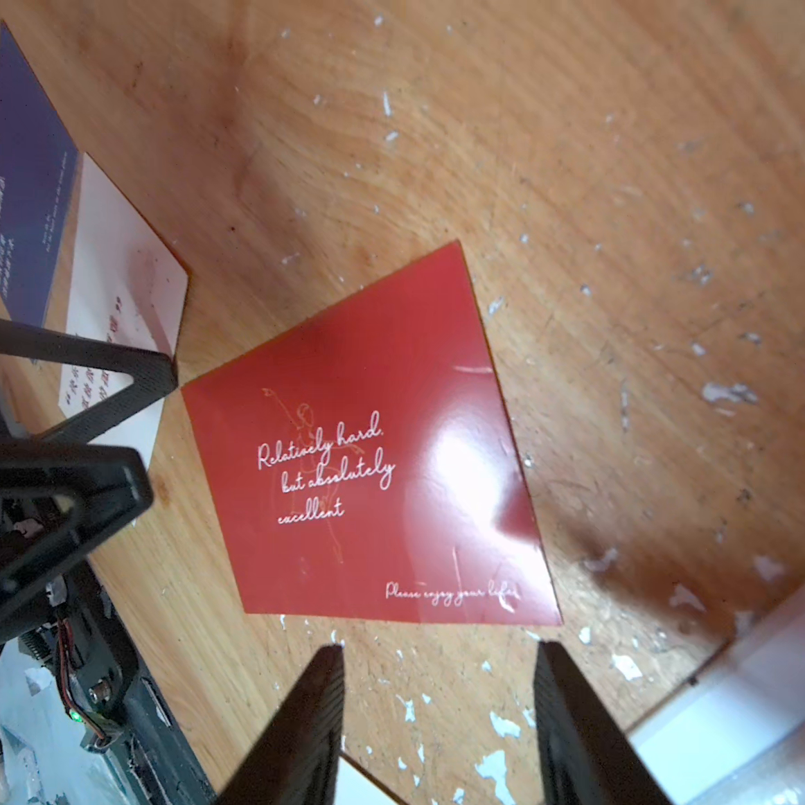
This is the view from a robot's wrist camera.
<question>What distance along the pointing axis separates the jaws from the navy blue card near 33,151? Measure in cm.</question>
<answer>20.9 cm</answer>
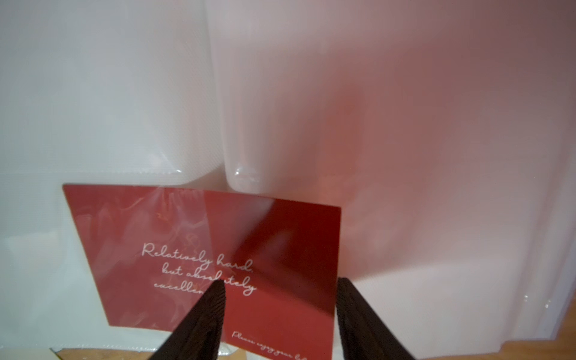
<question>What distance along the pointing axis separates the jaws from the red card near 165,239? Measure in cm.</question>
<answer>2.0 cm</answer>
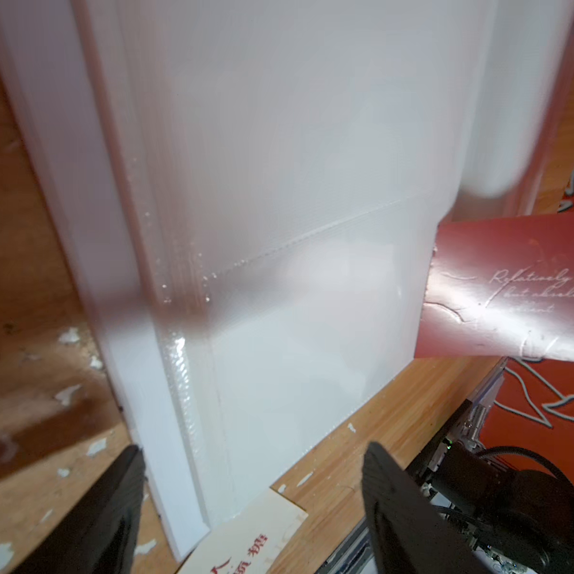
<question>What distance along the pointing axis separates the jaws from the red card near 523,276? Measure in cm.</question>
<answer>10.0 cm</answer>
